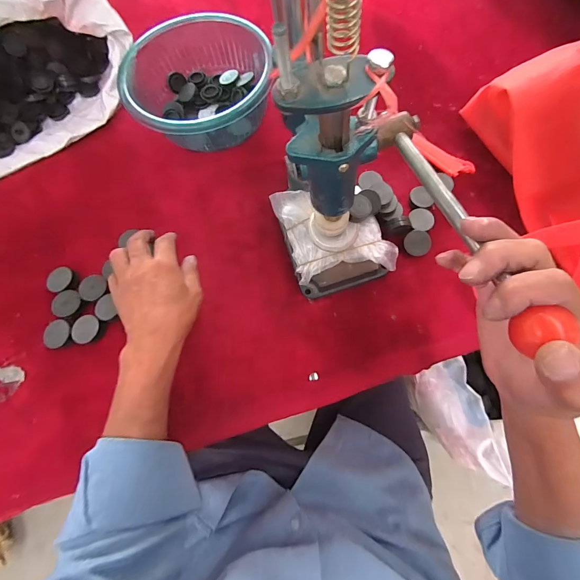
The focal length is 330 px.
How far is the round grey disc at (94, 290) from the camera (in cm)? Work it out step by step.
Opposite edges: (77, 288), (107, 288)
Actual size: about 3.7 cm
Size in the image = 107 - 77 = 30 px
Distance from the camera = focal length * actual size / size in the image = 330 * 3.7 / 30 = 40.7 cm
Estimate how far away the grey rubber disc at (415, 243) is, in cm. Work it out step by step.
Opposite edges: (402, 243), (432, 243)
Actual size: about 3.7 cm
Size in the image = 432 - 402 = 30 px
Distance from the camera = focal length * actual size / size in the image = 330 * 3.7 / 30 = 40.7 cm
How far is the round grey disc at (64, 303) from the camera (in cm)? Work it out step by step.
Opposite edges: (51, 304), (81, 304)
Actual size: about 3.7 cm
Size in the image = 81 - 51 = 30 px
Distance from the camera = focal length * actual size / size in the image = 330 * 3.7 / 30 = 40.7 cm
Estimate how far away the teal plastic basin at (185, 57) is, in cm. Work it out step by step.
Opposite edges: (116, 81), (270, 81)
Actual size: about 23.0 cm
Size in the image = 270 - 116 = 154 px
Distance from the camera = focal length * actual size / size in the image = 330 * 23.0 / 154 = 49.3 cm
